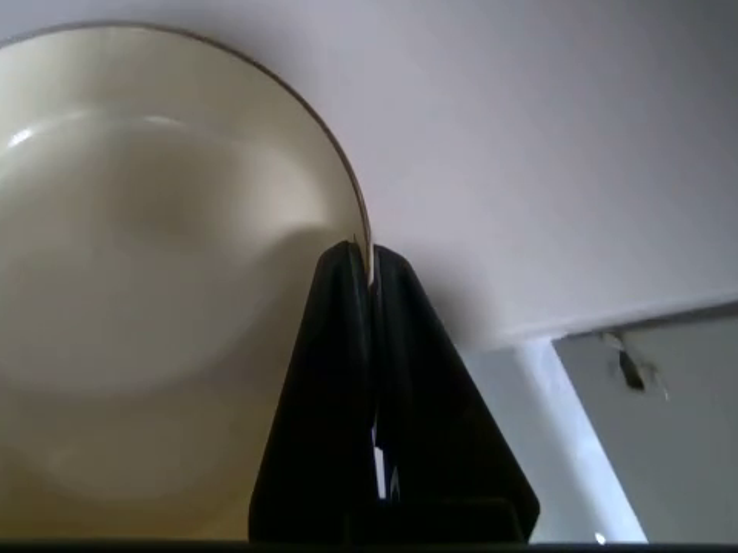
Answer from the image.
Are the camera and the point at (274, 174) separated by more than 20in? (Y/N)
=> N.
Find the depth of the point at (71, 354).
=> 6.1in.
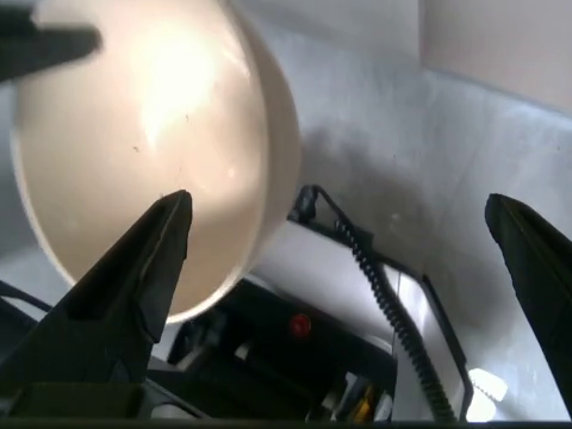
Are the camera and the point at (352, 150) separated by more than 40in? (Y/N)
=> N.
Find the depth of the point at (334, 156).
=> 28.2in.
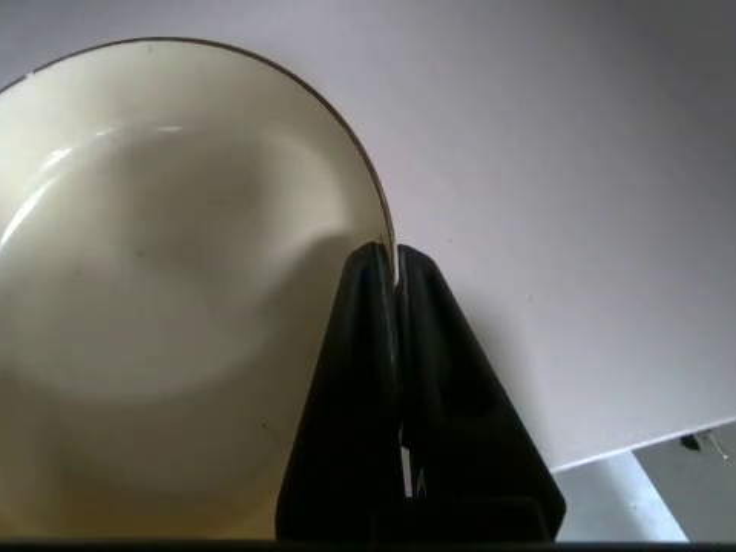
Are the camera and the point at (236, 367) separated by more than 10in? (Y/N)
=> N.
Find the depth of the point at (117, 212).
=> 6.9in.
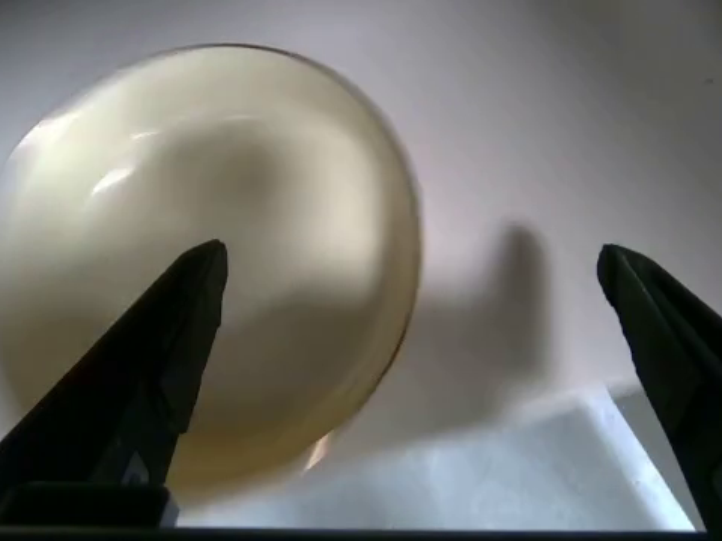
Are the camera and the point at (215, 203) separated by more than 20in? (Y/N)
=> N.
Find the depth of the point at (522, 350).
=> 6.1in.
